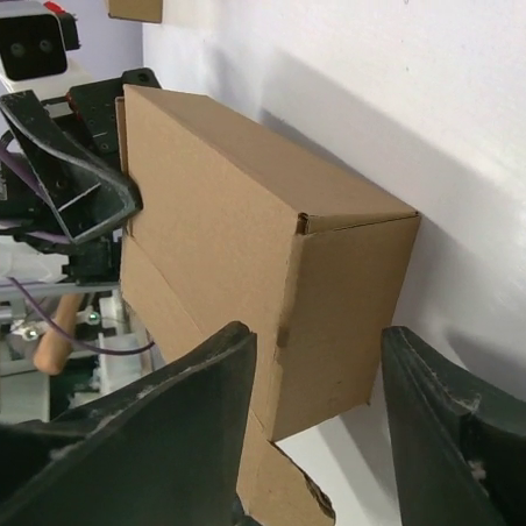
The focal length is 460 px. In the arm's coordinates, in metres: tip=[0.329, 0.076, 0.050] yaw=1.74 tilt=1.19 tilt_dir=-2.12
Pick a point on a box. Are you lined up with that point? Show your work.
Box: pixel (255, 233)
Spot straight below the gripper: (421, 315)
Offset right in the picture ≈ -0.024 m
Offset up in the picture ≈ 0.031 m
Picture right, in the arm's axes = (cos(yaw), sin(yaw)) = (cos(1.74), sin(1.74)) = (-0.168, 0.986)
Picture up, in the arm's axes = (-sin(yaw), cos(yaw)) = (-0.986, -0.168)
Move = offset right * picture right + offset up * picture up = -0.024 * (-0.168, 0.986) + 0.031 * (-0.986, -0.168) = (-0.027, -0.029) m
Target = tip + move = (0.329, 0.076) + (-0.027, -0.029) = (0.302, 0.047) m
Distance to move = sqrt((-0.027)^2 + (-0.029)^2) = 0.040 m
Lined up (within 0.02 m)? 0.040 >= 0.02, so no
